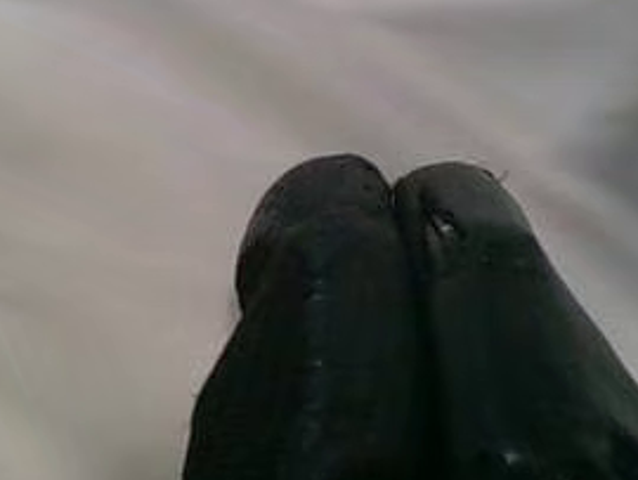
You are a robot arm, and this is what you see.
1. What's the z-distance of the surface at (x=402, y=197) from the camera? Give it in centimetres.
Around 9.1 centimetres.
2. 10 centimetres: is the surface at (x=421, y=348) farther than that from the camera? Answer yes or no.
no
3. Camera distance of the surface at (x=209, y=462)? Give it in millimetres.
About 65 millimetres from the camera.
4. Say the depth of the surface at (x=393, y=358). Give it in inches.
Approximately 2.6 inches.
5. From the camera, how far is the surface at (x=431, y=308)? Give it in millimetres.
Approximately 72 millimetres.
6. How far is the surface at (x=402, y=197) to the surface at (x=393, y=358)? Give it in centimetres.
Straight line: 2.7 centimetres.
